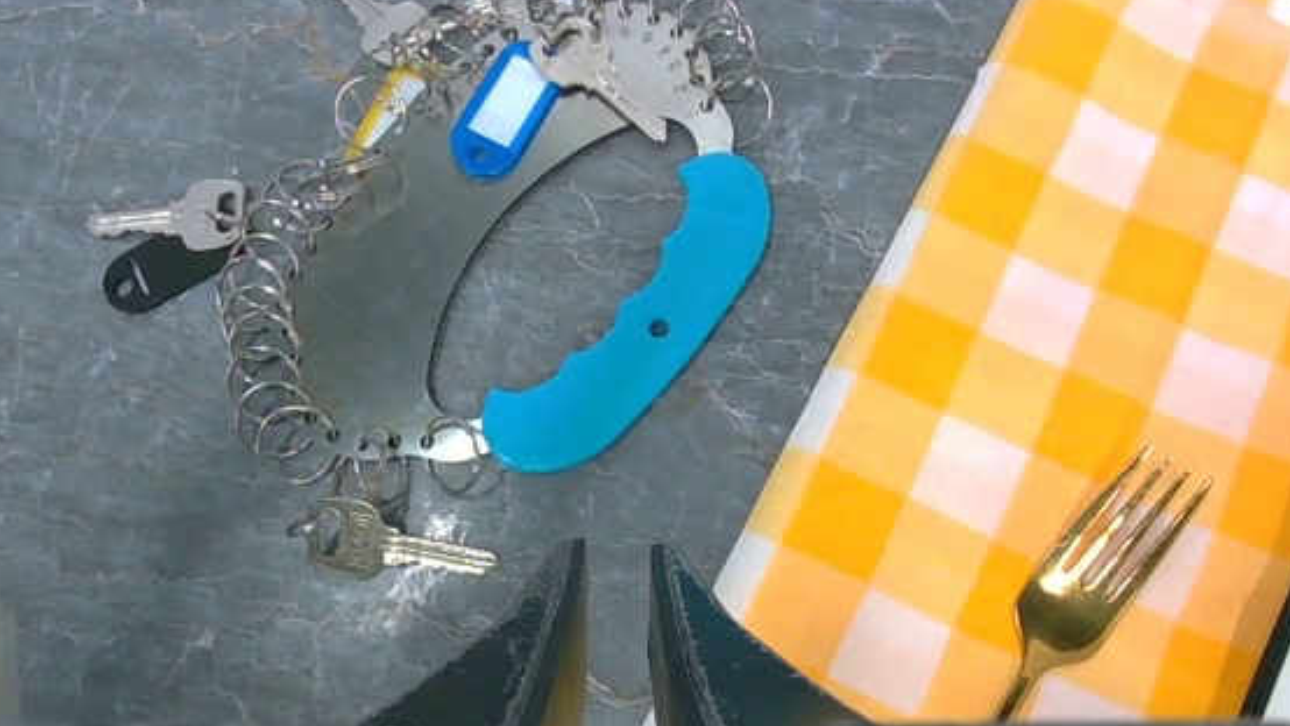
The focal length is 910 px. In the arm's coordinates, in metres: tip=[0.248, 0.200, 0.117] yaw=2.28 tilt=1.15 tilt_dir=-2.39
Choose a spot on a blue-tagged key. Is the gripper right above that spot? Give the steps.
Blue-tagged key: pixel (506, 110)
Where the gripper would land: (653, 618)
Gap right in the picture ≈ -0.044 m
Gap up in the picture ≈ 0.156 m
Picture right, in the arm's axes = (cos(yaw), sin(yaw)) = (cos(2.28), sin(2.28)) = (-0.651, 0.759)
Picture up, in the arm's axes = (-sin(yaw), cos(yaw)) = (-0.759, -0.651)
Move = gap right × picture right + gap up × picture up = -0.044 × (-0.651, 0.759) + 0.156 × (-0.759, -0.651) = (-0.090, -0.135) m
New position = tip + move = (0.248, 0.200) + (-0.090, -0.135) = (0.158, 0.065) m
Distance to move = √((-0.090)² + (-0.135)²) = 0.162 m
Lined up (within 0.02 m)? 0.162 ≥ 0.02, so no
